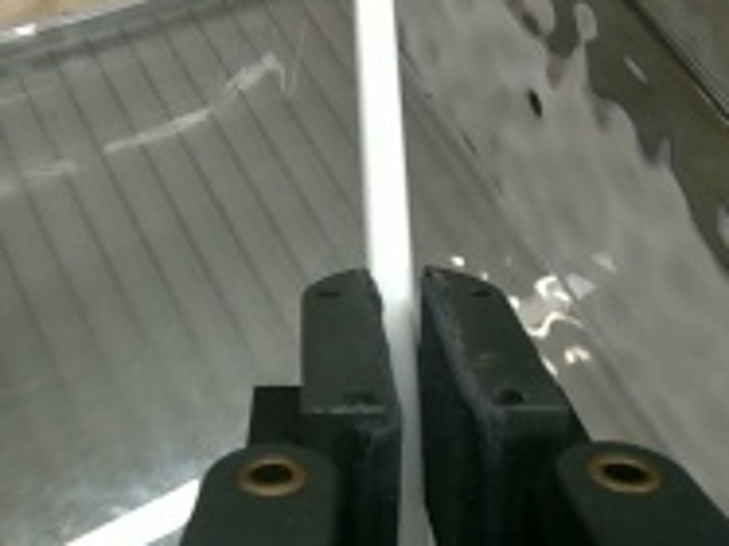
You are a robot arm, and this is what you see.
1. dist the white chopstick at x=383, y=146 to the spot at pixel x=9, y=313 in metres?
0.119
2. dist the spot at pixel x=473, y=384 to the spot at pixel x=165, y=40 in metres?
0.182
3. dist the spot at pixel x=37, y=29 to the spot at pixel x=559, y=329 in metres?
0.159
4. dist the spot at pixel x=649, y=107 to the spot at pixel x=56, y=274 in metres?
0.134
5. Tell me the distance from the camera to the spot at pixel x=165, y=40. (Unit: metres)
0.232
